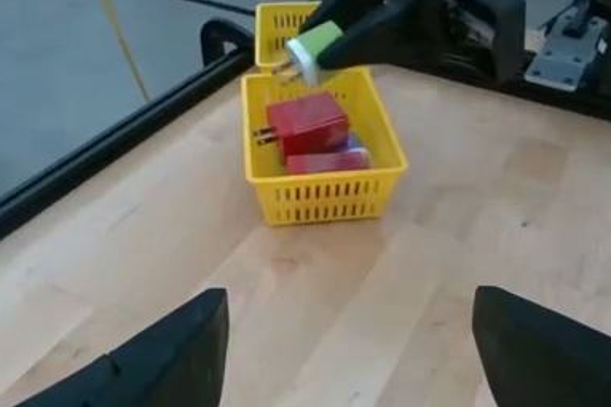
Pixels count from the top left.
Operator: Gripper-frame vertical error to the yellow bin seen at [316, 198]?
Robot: down by 60 mm
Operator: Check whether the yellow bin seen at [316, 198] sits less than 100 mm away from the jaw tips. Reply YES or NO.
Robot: NO
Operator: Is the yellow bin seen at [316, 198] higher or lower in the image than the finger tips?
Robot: higher
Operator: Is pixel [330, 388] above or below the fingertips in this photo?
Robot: below
